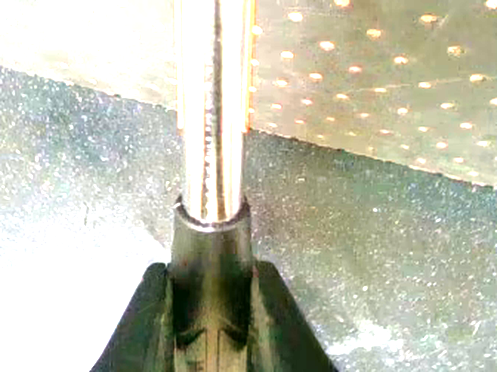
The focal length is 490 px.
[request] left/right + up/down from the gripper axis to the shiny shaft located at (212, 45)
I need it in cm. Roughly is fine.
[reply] Correction is 0 cm to the right and 5 cm up.
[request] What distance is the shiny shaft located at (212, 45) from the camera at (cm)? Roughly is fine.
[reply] Close to 7 cm.
